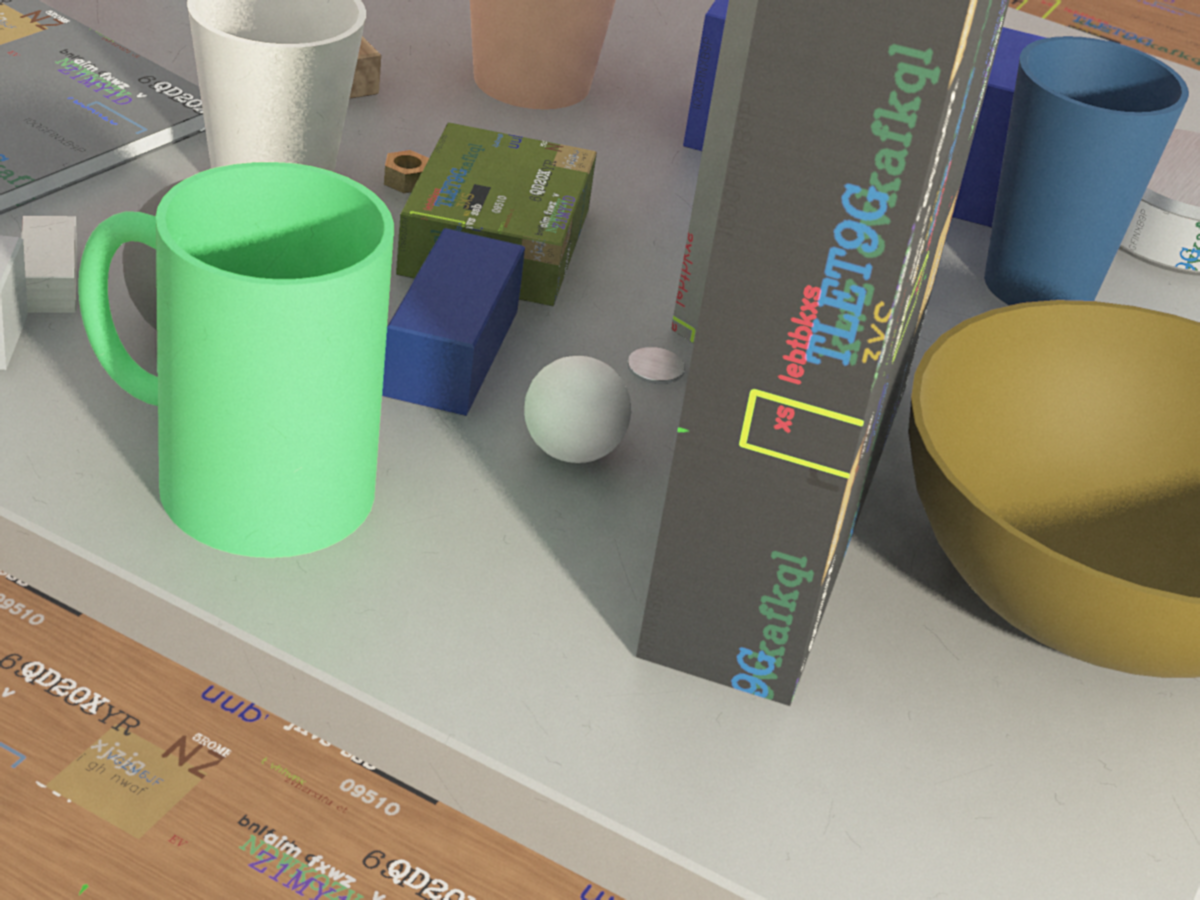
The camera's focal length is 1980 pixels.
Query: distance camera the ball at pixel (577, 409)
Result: About 71.7 cm from the camera.
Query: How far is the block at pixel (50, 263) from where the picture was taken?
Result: Its depth is about 77.6 cm.
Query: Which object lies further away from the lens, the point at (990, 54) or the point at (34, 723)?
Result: The point at (34, 723), it's more distant.
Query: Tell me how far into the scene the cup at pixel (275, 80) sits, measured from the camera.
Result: Roughly 81.1 cm.
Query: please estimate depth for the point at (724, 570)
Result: I'd say 63.0 cm.
